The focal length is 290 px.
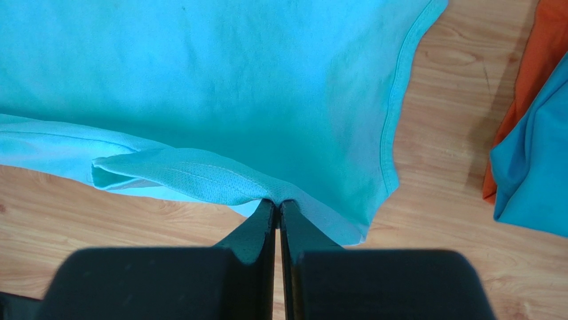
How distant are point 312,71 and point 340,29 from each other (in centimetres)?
4.4

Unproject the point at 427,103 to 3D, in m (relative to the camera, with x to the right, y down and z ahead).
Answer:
(0.138, -0.052, 0.266)

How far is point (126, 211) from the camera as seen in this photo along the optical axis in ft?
1.035

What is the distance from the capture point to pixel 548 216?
22.1cm

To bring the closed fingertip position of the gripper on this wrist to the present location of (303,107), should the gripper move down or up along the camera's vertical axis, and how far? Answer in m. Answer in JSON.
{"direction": "up", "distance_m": 0.066}

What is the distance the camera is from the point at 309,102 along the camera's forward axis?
0.269m

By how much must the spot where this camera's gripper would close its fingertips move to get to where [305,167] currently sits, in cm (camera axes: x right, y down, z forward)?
(2.5, -0.9, 12.9)

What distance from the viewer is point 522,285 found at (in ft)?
0.992

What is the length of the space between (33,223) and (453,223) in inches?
18.32

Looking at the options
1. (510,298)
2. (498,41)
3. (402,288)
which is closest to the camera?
(402,288)

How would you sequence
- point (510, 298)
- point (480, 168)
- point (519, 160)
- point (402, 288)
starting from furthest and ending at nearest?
point (510, 298) > point (480, 168) > point (519, 160) > point (402, 288)

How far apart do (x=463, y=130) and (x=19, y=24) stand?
1.436 feet

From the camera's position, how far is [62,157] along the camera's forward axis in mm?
289

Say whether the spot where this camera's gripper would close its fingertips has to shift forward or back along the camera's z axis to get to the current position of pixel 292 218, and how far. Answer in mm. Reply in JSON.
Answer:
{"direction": "back", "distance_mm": 49}

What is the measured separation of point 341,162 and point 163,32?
20.8 cm

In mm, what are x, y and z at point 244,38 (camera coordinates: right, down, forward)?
(-33, -111, 261)

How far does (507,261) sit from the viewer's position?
0.975 feet

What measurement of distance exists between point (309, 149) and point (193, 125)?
11.6 centimetres

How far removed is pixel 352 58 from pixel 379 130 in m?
0.071

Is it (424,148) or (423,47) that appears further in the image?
(424,148)

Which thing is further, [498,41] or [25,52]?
[25,52]

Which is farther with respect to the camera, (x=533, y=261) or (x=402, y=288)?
(x=533, y=261)

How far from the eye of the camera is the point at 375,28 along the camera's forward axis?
24.9 centimetres

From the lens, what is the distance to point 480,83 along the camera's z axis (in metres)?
0.259

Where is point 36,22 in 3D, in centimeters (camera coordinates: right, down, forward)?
(-23.5, -13.1, 27.3)

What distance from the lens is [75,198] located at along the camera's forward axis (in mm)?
316

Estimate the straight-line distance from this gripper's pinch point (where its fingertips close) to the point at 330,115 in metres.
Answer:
0.142
